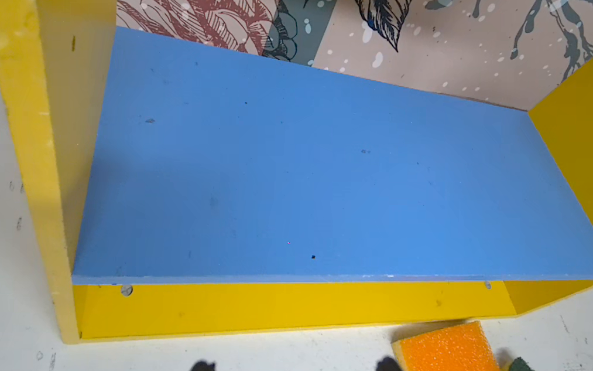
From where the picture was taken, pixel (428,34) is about sixty-five centimetres away.
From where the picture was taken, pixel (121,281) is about twenty-four centimetres away.
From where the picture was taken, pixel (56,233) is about eighteen centimetres away.
